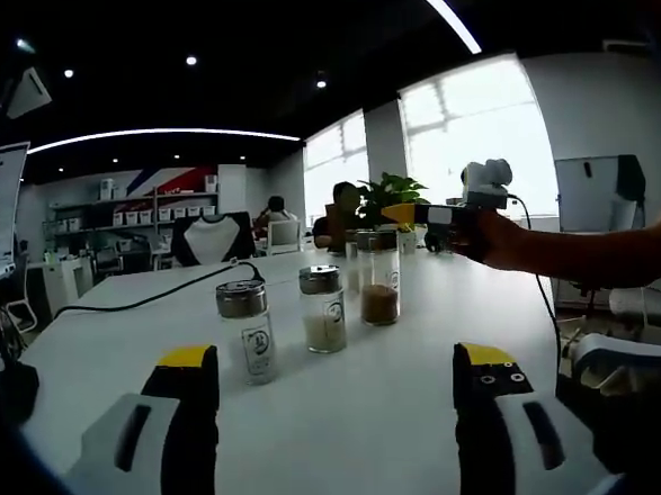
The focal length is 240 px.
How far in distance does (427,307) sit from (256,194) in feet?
17.758

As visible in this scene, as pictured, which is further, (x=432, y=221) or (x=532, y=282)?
(x=532, y=282)

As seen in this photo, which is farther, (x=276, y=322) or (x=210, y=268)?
(x=210, y=268)

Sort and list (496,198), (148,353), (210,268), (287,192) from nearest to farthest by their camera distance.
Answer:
1. (148,353)
2. (496,198)
3. (210,268)
4. (287,192)

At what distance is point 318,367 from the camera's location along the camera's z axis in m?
0.207

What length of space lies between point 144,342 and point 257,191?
542.4 centimetres

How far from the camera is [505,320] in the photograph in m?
0.239

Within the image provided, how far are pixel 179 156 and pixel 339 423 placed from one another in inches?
219.55

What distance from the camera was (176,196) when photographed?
4.066m

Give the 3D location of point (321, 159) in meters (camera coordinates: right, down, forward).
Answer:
(-0.168, -1.580, 4.040)

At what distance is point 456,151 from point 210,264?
8.282 ft

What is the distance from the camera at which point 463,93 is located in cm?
193.4

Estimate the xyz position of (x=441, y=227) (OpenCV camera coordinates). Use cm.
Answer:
(14.8, -2.6, 28.9)

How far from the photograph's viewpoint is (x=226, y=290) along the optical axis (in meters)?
0.174

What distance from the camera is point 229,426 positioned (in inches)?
4.69

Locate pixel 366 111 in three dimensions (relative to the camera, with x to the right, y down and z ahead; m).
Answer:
(0.515, -1.982, 3.033)

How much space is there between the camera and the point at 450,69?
1898 mm

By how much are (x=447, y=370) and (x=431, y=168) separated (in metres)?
2.712

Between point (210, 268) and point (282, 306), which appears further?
point (210, 268)

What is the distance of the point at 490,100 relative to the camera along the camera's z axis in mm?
1704

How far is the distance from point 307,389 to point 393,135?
312.8 cm

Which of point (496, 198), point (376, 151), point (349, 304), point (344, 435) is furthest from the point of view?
point (376, 151)

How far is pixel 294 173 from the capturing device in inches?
183.39
